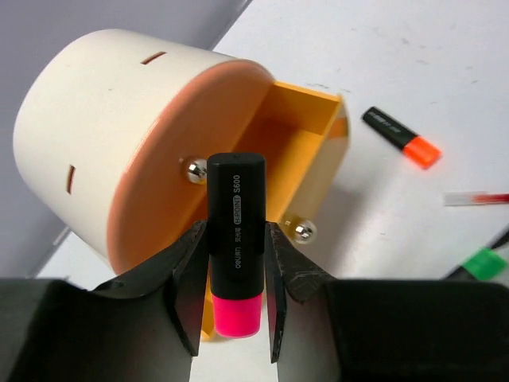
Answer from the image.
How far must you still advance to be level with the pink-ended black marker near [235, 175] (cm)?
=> 0.9
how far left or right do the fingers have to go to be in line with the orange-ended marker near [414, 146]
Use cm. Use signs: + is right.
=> 20.5
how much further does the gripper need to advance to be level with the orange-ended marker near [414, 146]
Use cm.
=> 20.2
